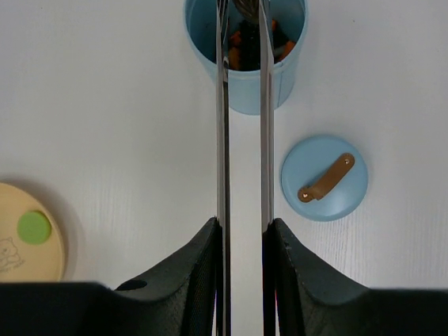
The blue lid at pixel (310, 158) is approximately 11 centimeters in width.
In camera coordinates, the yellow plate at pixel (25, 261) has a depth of 42 centimeters.
